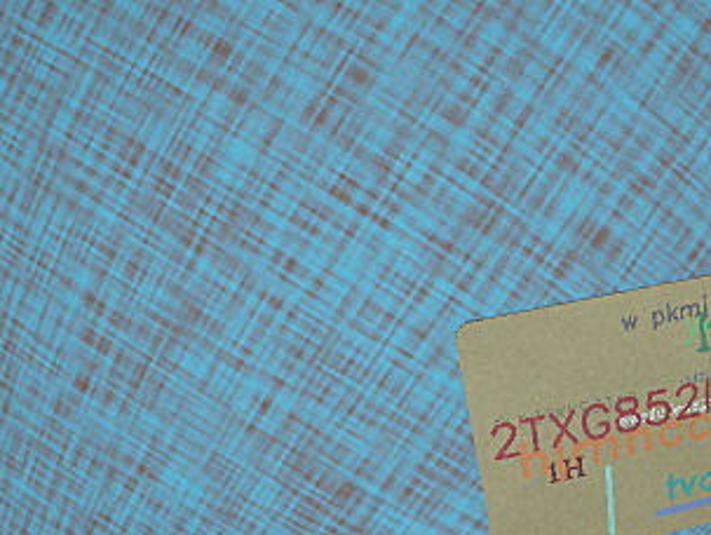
[request] Determine the distance from the card located at <665, 404> to the surface at <458, 8>. Answer in a sentence.
[reply] The distance of the card located at <665, 404> from the surface at <458, 8> is about 0.081 meters.
[request] Quick one: depth of the surface at <456, 292>? Answer in a sentence.
[reply] The surface at <456, 292> lies at roughly 0.111 meters from the camera.
[request] Estimate the distance from the camera to the card located at <665, 404>. Answer in a sentence.
[reply] The card located at <665, 404> is at a depth of 0.111 meters.
[request] So how far away from us is the surface at <458, 8> in this picture? Answer in a sentence.
[reply] The distance between the lens and the surface at <458, 8> is 0.102 meters.
[request] distance camera the surface at <317, 252>
Answer in a sentence.
[reply] Along the camera's viewing axis, the surface at <317, 252> is 0.112 meters out.
[request] Say the depth of the surface at <404, 357>. Answer in a sentence.
[reply] The surface at <404, 357> appears at a camera distance of 0.114 meters.
